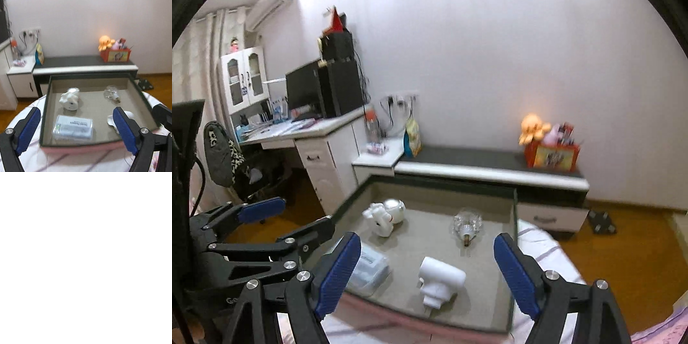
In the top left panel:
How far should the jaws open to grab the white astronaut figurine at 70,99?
Just about 4.9 centimeters.

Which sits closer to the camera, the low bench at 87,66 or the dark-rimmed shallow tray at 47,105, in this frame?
The dark-rimmed shallow tray is nearer.

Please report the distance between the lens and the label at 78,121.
I'd say 24.0 centimeters.

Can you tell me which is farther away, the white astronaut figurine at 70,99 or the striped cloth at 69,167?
The white astronaut figurine sits farther back.

